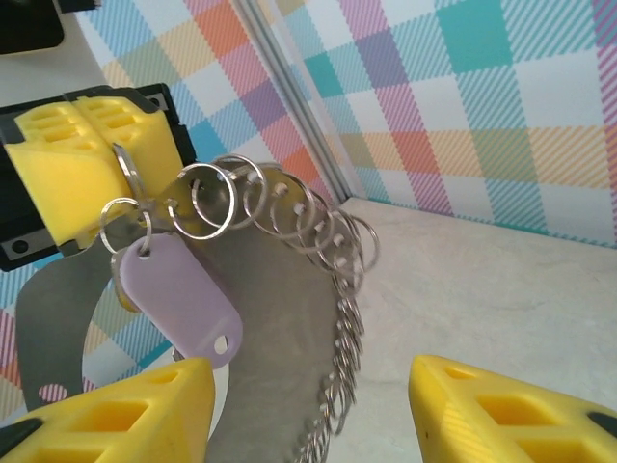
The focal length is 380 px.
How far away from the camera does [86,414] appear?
0.219 feet

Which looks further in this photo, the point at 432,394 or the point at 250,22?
the point at 250,22

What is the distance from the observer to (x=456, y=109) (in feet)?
1.86

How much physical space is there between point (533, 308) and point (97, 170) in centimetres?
51.6

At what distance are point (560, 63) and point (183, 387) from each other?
20.24 inches

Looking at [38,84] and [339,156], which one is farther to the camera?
[339,156]

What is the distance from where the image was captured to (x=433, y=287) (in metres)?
0.58

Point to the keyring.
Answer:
(188, 297)

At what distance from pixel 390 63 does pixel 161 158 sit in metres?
0.57

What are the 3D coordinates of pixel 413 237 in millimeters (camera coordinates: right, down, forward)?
(204, 9, 706)

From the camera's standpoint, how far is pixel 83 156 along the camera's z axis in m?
0.11

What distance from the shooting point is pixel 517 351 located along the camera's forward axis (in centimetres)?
43.8

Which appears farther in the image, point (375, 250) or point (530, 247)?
point (375, 250)

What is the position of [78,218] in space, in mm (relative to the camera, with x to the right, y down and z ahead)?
(-71, -4, 118)

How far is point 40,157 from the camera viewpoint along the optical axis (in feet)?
0.36

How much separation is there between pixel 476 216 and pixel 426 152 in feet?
0.48

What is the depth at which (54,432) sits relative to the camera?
6.0cm

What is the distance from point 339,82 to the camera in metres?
0.74
